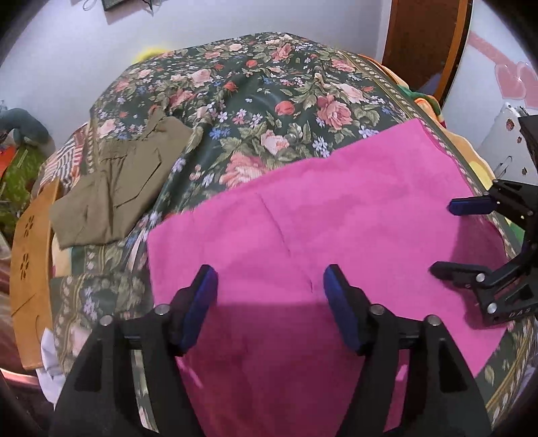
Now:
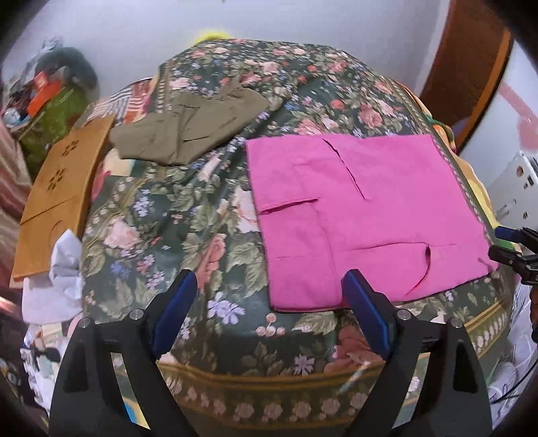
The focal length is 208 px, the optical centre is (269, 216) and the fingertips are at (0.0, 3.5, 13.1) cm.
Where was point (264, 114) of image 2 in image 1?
[180, 163]
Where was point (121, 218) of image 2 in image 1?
[78, 323]
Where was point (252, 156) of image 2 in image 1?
[154, 261]
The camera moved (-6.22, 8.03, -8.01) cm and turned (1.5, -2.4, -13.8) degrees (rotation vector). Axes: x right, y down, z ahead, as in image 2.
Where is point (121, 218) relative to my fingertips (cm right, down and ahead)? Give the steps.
Match in image 1: (78, 323)
Lens distortion: too large to triangulate
Depth: about 24.1 cm
Right of the camera: about -21.3 cm
Down from the camera: about 0.3 cm
Offset = (right, down, depth) - fingertips = (-21.3, 0.3, 24.1) - (0.0, 3.5, 13.1) = (-21.3, -3.2, 11.0) cm
Would the fingertips close on that exact spot? no
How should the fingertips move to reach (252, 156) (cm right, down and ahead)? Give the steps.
Match in image 1: (154, 261)
Lens distortion: too large to triangulate
Depth: about 21.4 cm
Right of the camera: about -1.9 cm
Down from the camera: about -6.4 cm
Offset = (right, down, depth) - fingertips = (-1.9, -6.4, 21.4) - (0.0, 3.5, 13.1) = (-1.9, -9.9, 8.3) cm
Would the fingertips close on that exact spot? no
